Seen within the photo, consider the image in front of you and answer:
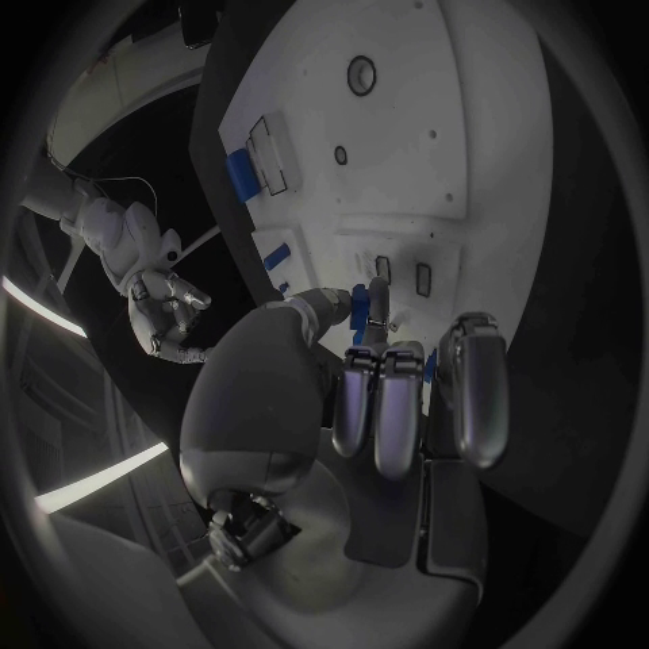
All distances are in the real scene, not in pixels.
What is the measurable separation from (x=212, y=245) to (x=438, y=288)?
4.341 ft

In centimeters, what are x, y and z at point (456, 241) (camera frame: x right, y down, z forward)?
(8.6, -4.5, 10.2)

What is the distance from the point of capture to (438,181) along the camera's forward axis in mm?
84

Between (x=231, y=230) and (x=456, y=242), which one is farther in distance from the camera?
(x=231, y=230)

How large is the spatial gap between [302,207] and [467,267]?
17.3 cm

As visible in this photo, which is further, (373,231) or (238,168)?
(238,168)

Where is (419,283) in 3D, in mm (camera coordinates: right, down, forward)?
(72, -26, 133)

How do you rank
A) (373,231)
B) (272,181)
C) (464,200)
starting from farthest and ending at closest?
(272,181)
(373,231)
(464,200)

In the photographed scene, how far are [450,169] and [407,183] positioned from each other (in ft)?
0.096

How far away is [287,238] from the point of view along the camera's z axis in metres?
0.232

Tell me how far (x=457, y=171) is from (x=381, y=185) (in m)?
0.053

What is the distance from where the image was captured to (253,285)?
0.552 m

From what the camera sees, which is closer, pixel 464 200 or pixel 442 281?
pixel 464 200

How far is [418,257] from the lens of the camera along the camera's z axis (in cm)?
12.3

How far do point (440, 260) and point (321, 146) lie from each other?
0.119 m

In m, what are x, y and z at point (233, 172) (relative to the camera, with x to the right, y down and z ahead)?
(-0.126, -0.164, 0.196)

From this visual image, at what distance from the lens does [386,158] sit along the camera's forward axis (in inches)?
3.88

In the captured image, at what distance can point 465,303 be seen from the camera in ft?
0.386

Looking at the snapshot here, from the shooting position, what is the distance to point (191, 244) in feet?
3.174

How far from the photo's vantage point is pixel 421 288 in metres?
0.135

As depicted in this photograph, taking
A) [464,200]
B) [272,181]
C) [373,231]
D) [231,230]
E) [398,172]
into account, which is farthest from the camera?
[231,230]

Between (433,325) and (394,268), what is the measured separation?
5.7 centimetres

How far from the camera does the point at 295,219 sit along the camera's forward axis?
0.217 m
